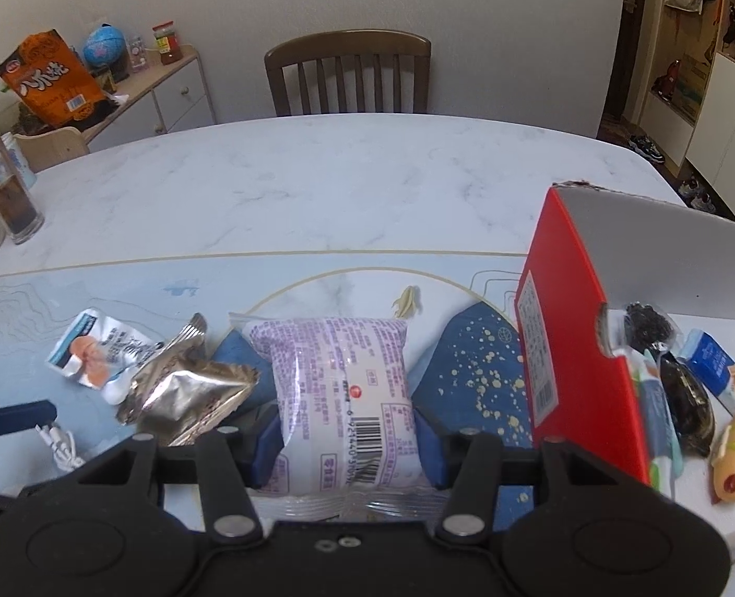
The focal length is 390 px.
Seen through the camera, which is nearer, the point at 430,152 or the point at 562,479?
the point at 562,479

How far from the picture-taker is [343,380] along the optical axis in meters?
0.129

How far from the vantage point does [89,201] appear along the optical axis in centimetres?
44.0

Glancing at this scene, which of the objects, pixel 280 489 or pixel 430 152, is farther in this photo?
pixel 430 152

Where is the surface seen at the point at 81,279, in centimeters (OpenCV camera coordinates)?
(-30.5, -2.6, 33.4)

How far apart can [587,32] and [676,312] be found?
1060 mm

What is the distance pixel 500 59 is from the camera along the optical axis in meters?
0.945

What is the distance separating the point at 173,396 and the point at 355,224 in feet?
0.746

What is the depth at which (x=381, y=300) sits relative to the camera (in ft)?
0.974

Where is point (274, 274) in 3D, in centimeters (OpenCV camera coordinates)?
(-7.8, -2.1, 31.9)

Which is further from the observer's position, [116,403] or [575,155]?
[575,155]

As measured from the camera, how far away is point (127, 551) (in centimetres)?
3.9

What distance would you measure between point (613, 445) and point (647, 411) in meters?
0.065

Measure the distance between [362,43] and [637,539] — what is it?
3.703 ft

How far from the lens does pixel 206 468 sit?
0.072 m

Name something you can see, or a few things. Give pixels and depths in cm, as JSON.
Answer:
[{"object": "desk", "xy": [339, 196], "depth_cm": 38.7}, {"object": "red box", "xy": [576, 343], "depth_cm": 17.1}, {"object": "purple packet", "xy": [341, 384], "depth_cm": 12.8}]

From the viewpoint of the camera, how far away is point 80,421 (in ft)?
0.750

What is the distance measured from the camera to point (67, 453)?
17.3 cm
